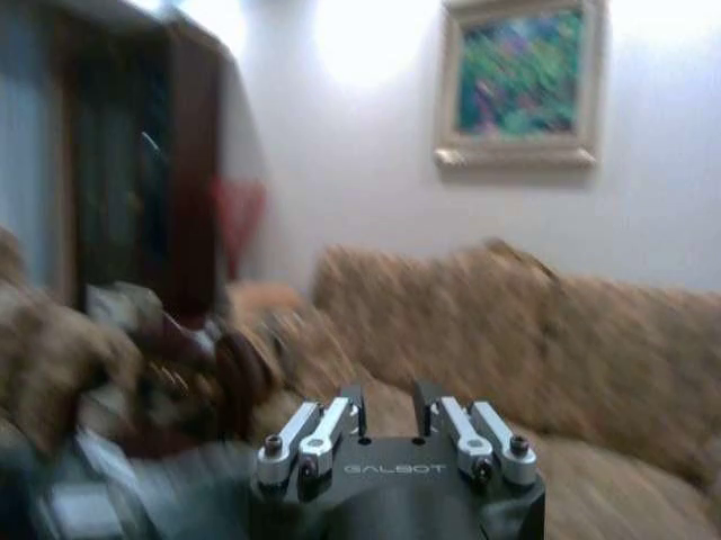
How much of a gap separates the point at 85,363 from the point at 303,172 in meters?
1.59

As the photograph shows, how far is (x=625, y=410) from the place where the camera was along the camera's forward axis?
1429mm

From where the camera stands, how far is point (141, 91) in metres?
2.77

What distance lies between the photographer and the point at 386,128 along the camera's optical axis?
2.30m

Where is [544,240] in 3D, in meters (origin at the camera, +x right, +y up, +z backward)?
(0.950, 0.147, -1.907)

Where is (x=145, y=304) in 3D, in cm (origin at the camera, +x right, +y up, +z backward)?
(-149.8, -13.8, -250.7)

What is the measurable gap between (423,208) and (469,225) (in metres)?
0.29

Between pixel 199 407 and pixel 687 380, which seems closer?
pixel 687 380

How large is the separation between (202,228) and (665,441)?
2978 millimetres

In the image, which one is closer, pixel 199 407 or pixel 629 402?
pixel 629 402

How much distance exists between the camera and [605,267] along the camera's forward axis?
1.78 meters

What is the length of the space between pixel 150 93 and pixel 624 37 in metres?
3.01

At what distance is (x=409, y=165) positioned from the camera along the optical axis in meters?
2.24

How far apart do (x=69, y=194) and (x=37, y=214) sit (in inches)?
10.43

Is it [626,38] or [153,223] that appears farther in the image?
[153,223]

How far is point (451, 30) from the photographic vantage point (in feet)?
6.75

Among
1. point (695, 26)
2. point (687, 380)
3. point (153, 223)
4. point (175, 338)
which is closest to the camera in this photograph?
point (687, 380)

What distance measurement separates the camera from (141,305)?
2476 millimetres

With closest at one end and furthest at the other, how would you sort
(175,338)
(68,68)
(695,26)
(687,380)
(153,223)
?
1. (687,380)
2. (695,26)
3. (175,338)
4. (153,223)
5. (68,68)

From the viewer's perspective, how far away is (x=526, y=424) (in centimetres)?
160.3

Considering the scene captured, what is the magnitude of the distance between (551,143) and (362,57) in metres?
1.22

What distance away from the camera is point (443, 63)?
2.08 m

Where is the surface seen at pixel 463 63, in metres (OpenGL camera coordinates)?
(0.562, 0.902, -2.042)
